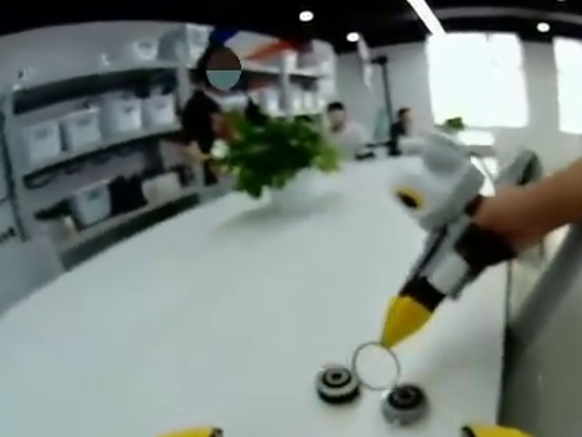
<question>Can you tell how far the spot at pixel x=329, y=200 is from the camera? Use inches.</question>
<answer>41.9 in</answer>
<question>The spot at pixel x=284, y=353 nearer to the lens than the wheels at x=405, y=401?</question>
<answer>no</answer>
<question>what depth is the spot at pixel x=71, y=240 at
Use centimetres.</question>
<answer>179.6 cm</answer>
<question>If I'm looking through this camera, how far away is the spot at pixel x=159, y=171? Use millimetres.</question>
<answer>2882 mm</answer>
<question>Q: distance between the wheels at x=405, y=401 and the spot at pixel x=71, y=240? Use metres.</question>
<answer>2.210 m</answer>
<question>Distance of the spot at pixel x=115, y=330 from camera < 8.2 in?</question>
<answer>no</answer>
